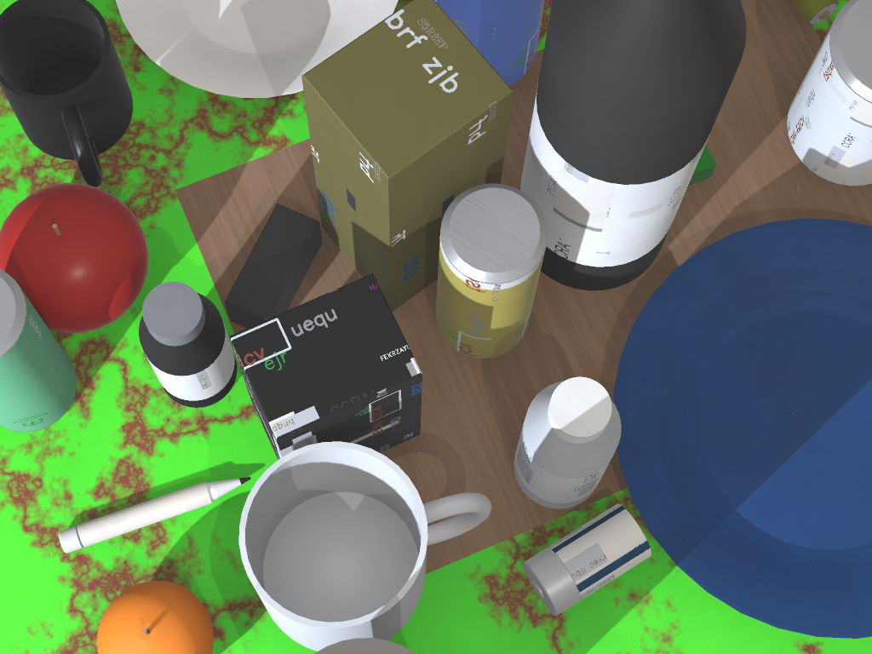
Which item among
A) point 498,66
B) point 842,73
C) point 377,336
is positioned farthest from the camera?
point 498,66

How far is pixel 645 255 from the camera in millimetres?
893

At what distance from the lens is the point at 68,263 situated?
848 mm

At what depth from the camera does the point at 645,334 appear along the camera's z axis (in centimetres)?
89.6

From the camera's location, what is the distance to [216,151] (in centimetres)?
95.0

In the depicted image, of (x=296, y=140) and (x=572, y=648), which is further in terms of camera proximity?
(x=296, y=140)

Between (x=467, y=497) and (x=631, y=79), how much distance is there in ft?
0.747

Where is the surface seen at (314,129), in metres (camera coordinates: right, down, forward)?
(-0.060, -0.098, 0.799)

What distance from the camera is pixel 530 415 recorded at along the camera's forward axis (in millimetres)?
809

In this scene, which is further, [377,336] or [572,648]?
[572,648]

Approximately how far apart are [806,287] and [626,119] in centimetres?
25.3

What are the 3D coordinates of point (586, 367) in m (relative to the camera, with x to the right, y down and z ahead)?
(0.085, 0.023, 0.912)

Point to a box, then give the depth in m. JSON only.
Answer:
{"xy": [333, 372], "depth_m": 0.783}

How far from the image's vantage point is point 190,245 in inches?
36.65

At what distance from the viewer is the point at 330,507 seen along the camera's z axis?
0.881 meters

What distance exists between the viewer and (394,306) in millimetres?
913

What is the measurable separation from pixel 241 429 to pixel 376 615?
177mm

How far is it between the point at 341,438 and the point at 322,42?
266 mm
